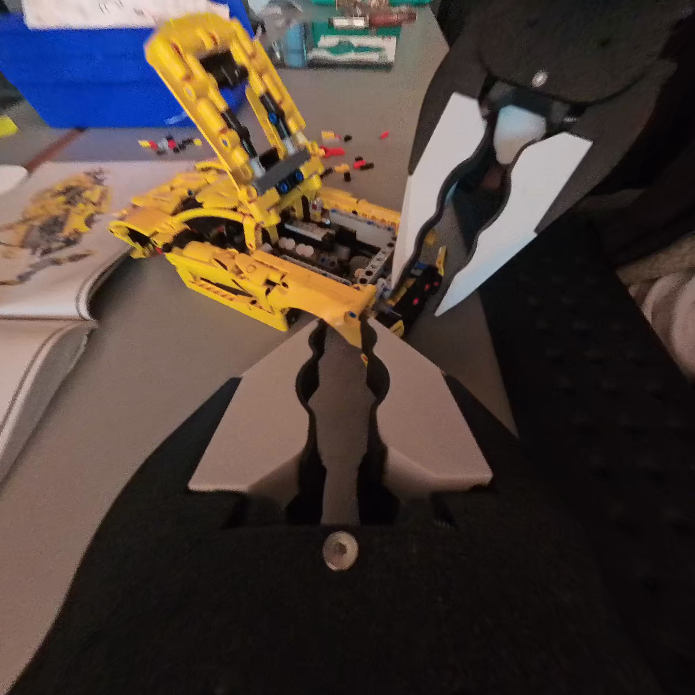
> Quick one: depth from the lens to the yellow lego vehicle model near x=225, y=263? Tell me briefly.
195 mm, roughly.
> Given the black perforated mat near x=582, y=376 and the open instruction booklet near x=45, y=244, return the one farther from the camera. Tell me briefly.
The open instruction booklet, it's more distant.
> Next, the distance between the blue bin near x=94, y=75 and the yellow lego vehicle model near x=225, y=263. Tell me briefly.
It's about 415 mm.
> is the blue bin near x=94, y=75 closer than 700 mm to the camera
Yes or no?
yes
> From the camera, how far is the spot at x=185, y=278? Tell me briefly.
It's roughly 234 mm from the lens.
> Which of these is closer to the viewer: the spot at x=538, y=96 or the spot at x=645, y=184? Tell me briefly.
The spot at x=538, y=96 is nearer.
